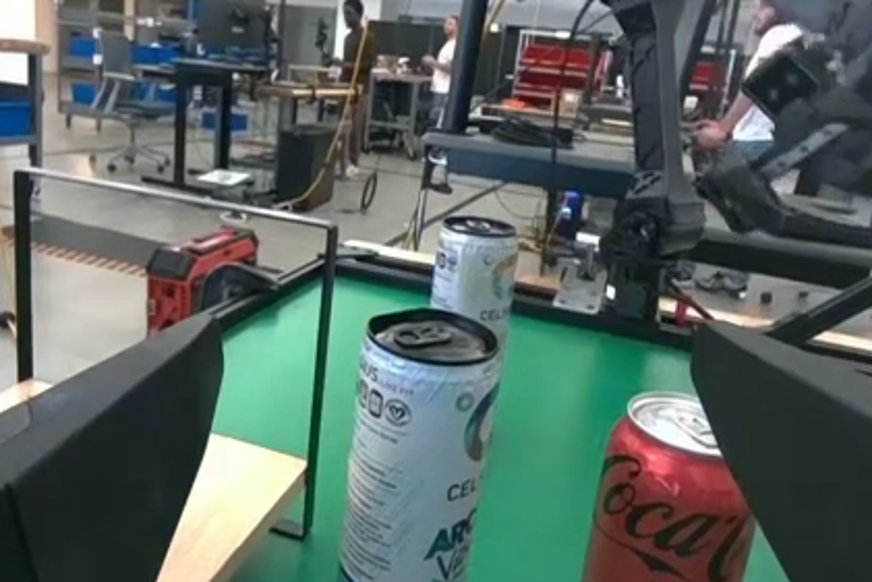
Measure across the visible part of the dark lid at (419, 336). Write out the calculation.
Real span ≈ 5.0 cm
Endpoints: (369, 336), (493, 336)
Span in the image = 493 − 369 = 124 px
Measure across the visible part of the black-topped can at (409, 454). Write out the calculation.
Real span ≈ 5.3 cm
Endpoints: (350, 448), (482, 462)
Span in the image = √((482 − 350)² + (462 − 448)²) = 133 px
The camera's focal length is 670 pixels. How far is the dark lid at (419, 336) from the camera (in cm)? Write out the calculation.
Depth = focal length × real span ÷ span in the image = 670 × 5.0 ÷ 124 = 27.0 cm
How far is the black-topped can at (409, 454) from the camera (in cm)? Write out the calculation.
Depth = focal length × real span ÷ span in the image = 670 × 5.3 ÷ 133 = 26.7 cm
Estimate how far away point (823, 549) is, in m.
0.080
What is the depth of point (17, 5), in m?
4.479
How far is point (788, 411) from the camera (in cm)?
8.5
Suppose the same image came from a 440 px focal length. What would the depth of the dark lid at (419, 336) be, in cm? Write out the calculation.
Depth = focal length × real span ÷ span in the image = 440 × 5.0 ÷ 124 = 17.7 cm
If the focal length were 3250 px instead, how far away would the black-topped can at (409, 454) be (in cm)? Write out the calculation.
Depth = focal length × real span ÷ span in the image = 3250 × 5.3 ÷ 133 = 129.5 cm
